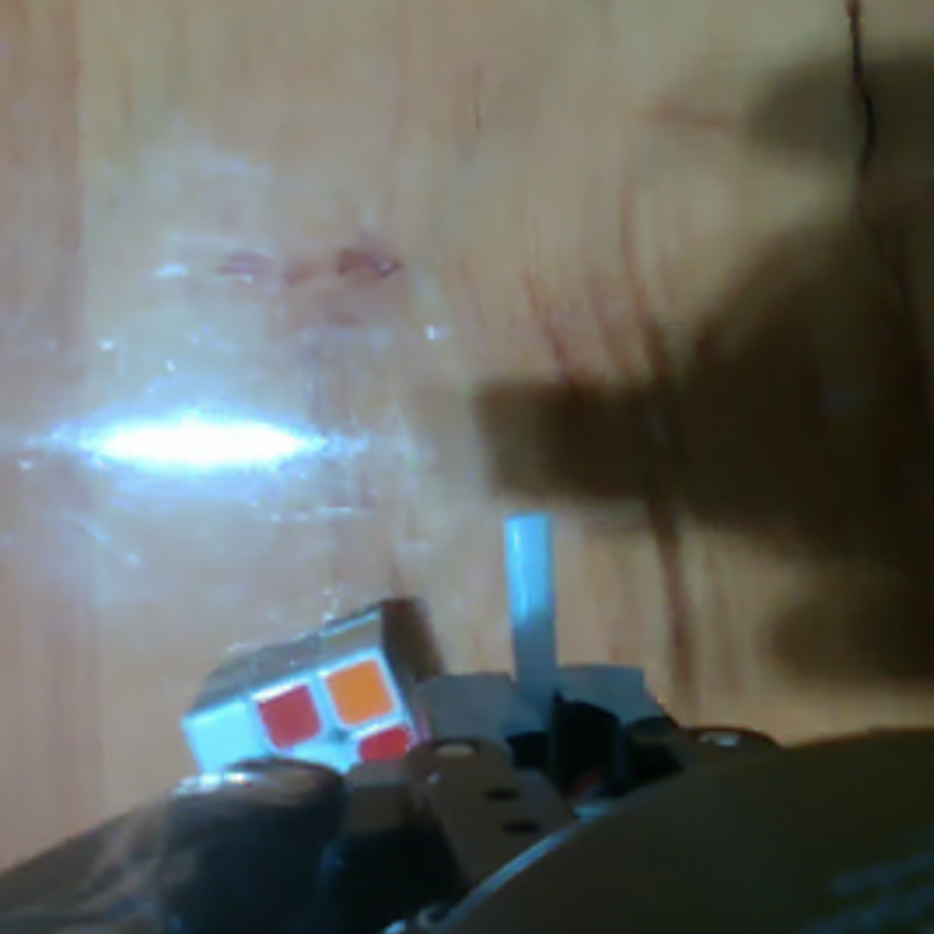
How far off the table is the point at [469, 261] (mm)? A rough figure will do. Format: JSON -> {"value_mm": 0}
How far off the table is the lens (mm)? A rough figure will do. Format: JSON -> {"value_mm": 453}
